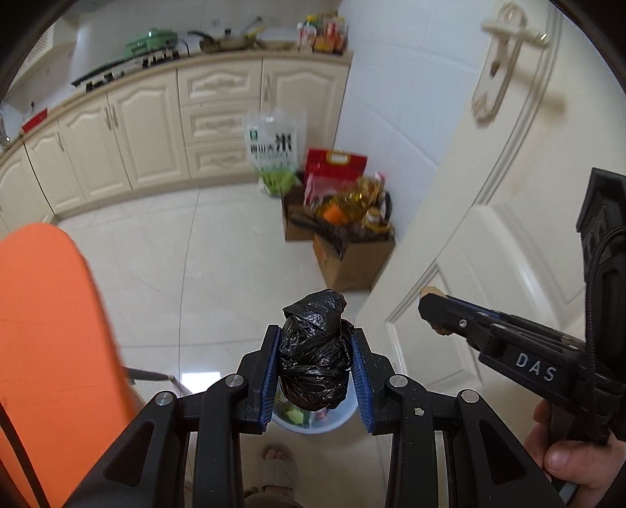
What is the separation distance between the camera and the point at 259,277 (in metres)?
1.002

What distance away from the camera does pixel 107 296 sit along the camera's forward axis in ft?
2.634

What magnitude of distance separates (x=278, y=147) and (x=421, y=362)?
3.531ft

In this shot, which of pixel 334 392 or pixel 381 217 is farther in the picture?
pixel 381 217

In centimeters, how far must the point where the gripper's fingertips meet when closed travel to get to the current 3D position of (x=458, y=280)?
37.7

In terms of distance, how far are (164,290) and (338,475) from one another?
938mm

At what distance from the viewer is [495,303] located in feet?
1.028

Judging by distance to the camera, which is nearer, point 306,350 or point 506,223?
point 306,350

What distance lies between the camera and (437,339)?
0.471m

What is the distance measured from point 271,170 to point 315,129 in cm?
32.0

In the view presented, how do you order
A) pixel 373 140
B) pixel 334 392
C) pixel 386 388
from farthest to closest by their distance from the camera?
1. pixel 373 140
2. pixel 334 392
3. pixel 386 388

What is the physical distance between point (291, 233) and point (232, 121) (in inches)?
25.45

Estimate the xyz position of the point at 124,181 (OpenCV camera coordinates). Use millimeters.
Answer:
(-1115, -498, 1067)

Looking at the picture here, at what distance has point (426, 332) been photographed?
51.5cm

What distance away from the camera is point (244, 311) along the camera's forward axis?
90.0cm

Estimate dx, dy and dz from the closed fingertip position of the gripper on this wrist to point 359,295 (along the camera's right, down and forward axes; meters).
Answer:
(0.178, 0.079, 0.882)

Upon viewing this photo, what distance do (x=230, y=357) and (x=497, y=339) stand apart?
0.835 metres

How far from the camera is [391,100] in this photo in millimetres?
707

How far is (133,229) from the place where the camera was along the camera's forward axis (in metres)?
1.045

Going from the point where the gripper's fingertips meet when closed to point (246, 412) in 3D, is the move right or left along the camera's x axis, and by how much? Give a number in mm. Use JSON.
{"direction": "left", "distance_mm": 21}

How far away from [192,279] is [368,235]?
0.712 m

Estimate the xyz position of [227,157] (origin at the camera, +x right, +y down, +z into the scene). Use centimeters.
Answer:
(-47.4, -58.6, 118.0)

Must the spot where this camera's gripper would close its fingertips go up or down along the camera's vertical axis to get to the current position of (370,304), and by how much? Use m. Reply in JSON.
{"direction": "down", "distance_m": 0.090}

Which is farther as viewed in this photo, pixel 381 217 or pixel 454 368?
pixel 381 217

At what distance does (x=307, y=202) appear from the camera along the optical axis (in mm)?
1060

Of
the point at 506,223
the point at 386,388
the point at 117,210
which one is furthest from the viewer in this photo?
the point at 117,210

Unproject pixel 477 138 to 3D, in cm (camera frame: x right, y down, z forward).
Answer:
(27.2, -21.9, 31.4)
